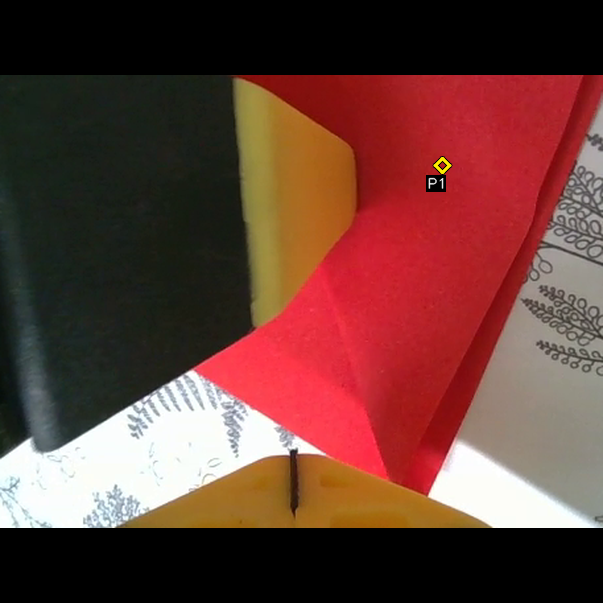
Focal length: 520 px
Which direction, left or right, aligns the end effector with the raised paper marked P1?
right
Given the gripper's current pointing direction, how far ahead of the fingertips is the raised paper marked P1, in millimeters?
~25 mm
